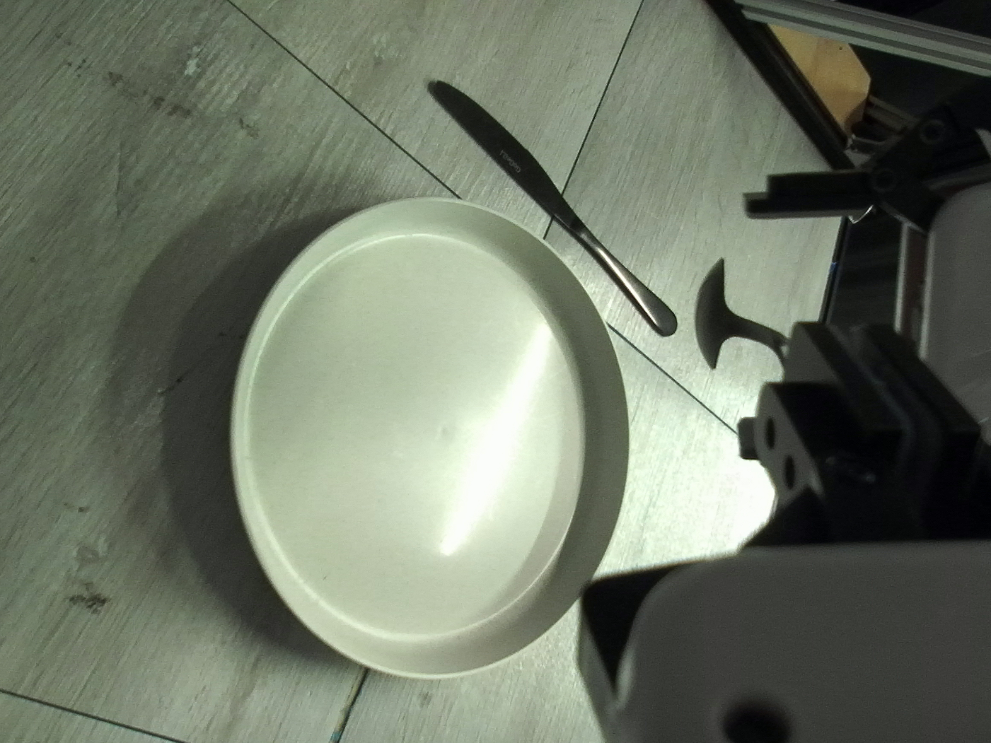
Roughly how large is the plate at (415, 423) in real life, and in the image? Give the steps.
Real size ≈ 25.6 cm
Edges: (430, 197), (430, 678)
Apparent size = 678 − 197 = 481 px
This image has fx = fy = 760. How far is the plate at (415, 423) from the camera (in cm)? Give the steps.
Depth = focal length × real size / apparent size = 760 × 25.6 / 481 = 40.4 cm
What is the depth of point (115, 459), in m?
0.33
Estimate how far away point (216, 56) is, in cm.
37.3
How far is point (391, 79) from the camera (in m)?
0.44
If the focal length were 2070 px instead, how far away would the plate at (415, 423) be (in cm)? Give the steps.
Depth = focal length × real size / apparent size = 2070 × 25.6 / 481 = 110.2 cm
